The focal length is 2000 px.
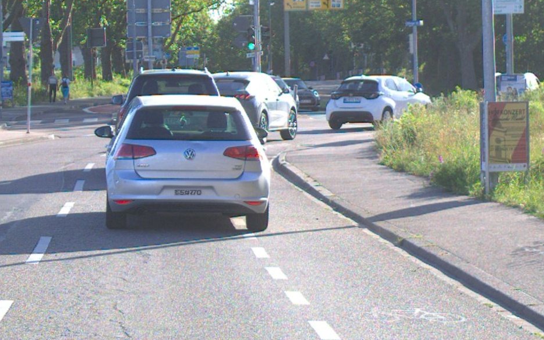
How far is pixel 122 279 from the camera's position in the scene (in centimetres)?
1648

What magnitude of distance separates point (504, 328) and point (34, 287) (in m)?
4.01

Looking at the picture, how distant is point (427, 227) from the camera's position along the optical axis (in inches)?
880

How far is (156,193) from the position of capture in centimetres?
2051

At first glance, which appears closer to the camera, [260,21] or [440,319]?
[440,319]

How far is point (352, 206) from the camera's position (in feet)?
88.1

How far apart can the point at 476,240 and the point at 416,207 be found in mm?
5678

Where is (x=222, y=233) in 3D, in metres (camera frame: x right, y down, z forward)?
(-0.54, 0.68, 21.64)

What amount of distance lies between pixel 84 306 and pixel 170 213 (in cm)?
626

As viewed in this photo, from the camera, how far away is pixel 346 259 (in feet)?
61.7

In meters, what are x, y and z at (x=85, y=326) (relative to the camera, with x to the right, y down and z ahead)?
(-1.22, 1.02, 13.07)

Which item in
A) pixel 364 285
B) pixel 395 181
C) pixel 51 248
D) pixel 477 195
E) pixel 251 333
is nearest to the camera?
pixel 251 333

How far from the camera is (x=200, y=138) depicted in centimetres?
2057

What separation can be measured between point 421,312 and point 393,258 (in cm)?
459

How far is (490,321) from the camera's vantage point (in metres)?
14.0

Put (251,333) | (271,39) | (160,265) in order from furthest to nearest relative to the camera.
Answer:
(271,39) → (160,265) → (251,333)

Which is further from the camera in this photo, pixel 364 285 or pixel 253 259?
pixel 253 259

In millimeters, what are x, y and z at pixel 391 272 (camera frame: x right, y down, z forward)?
(1051, 891, 17649)

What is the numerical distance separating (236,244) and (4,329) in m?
7.30

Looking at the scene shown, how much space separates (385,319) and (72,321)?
2.20 m

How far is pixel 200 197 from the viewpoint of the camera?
812 inches

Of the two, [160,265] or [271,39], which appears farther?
[271,39]

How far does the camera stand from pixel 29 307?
1423cm
